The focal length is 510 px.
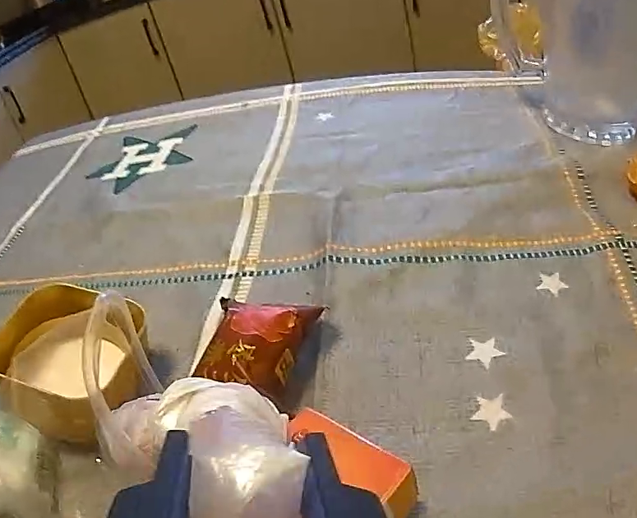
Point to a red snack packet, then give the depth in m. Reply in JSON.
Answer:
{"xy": [258, 352], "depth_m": 0.187}

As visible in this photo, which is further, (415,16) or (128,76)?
(128,76)

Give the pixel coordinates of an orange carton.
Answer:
(365,475)

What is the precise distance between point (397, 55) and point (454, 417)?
4.504 ft

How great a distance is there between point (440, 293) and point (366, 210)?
0.266ft

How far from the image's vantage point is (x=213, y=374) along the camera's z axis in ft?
0.595

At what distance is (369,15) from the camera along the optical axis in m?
1.310

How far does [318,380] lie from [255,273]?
3.22 inches

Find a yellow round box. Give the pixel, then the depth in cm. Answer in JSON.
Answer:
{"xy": [65, 356], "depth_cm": 18.8}

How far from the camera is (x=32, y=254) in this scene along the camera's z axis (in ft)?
1.060

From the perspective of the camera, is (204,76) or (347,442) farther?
(204,76)

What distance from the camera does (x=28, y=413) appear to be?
0.174 meters

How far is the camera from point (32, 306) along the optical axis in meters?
0.205

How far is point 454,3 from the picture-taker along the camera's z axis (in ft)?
4.112

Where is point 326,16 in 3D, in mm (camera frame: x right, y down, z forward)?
(44, -693, 1327)

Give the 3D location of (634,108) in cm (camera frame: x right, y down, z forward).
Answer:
(24.6, -12.0, 32.0)

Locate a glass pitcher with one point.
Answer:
(587,35)

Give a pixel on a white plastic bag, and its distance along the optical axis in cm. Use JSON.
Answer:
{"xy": [246, 487], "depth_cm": 9.7}

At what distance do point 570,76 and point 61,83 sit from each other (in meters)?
1.560

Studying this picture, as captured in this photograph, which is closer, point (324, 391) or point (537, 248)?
point (324, 391)

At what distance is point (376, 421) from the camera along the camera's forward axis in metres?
0.186

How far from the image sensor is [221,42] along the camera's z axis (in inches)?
55.24
